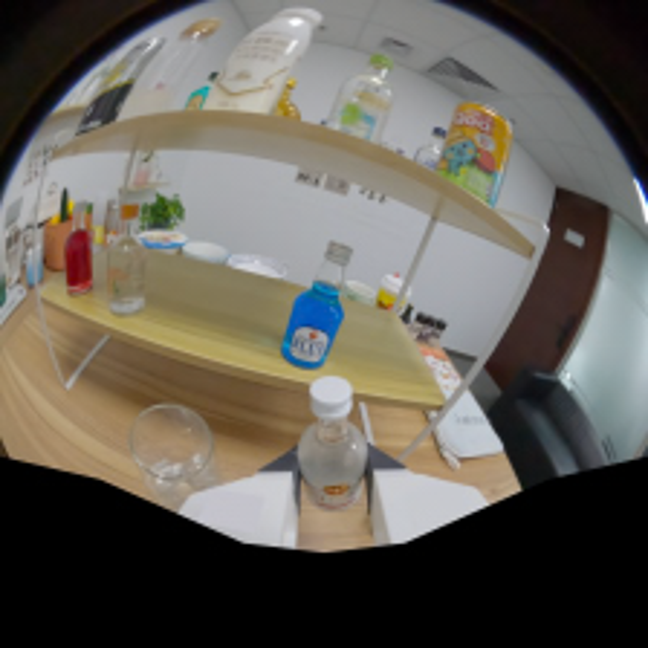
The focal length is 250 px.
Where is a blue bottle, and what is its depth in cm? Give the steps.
Position in the image: (316, 319)
Opposite edges: (303, 364), (337, 245)
Span in the image = sqrt((337 - 303)^2 + (364 - 245)^2) = 124 px
True span: about 9.4 cm
Distance from the camera = focal length * true span / span in the image = 250 * 9.4 / 124 = 19.0 cm
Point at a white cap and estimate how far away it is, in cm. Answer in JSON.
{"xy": [331, 397], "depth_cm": 9.3}
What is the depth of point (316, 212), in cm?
179.9
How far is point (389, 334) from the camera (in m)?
0.315
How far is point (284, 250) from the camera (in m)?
1.936
